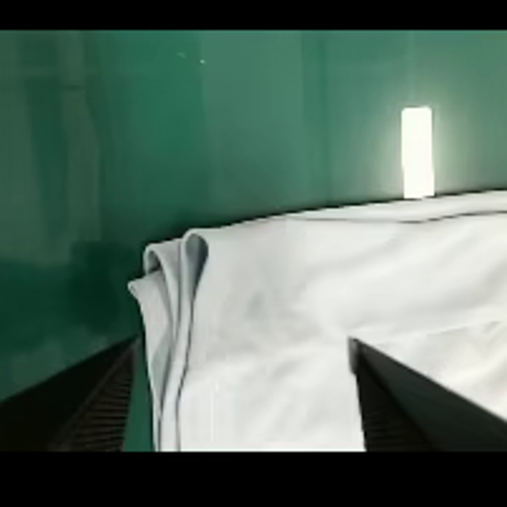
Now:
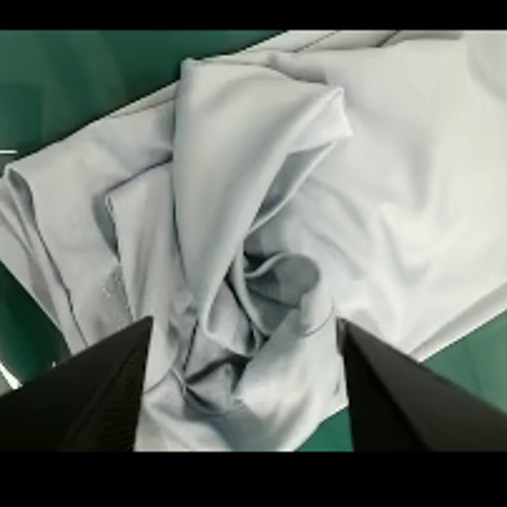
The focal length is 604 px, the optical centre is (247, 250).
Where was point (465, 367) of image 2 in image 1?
out of view
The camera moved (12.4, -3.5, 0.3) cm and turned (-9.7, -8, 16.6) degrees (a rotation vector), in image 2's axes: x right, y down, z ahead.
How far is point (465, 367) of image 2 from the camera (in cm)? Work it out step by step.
Match in image 1: out of view, so can't triangulate
Depth: about 35.9 cm
